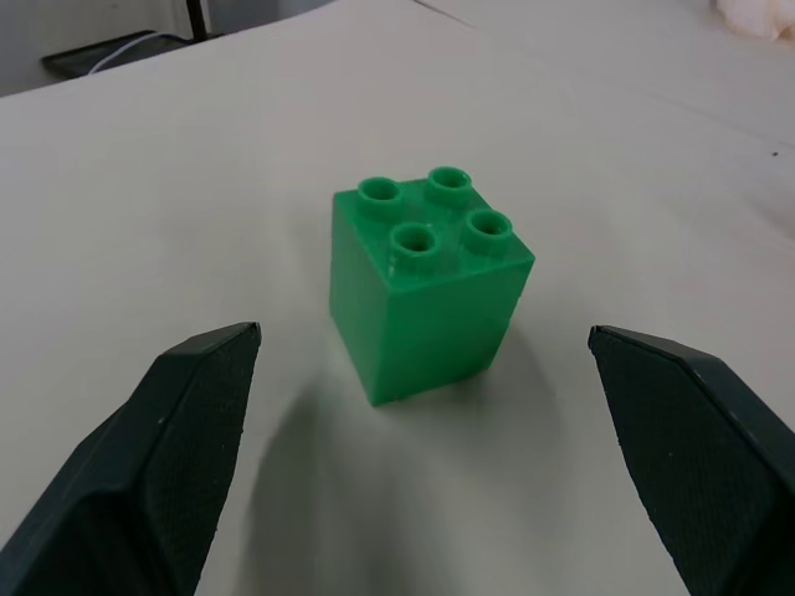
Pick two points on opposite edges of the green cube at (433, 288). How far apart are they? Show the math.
True size ~ 5.0 cm
Edge pixels: (385, 177), (471, 374)
Size in pixels = sqrt((471 - 385)**2 + (374 - 177)**2) = 215 px
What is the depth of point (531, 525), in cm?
9.7
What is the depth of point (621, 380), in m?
0.088
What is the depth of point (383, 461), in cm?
10.4
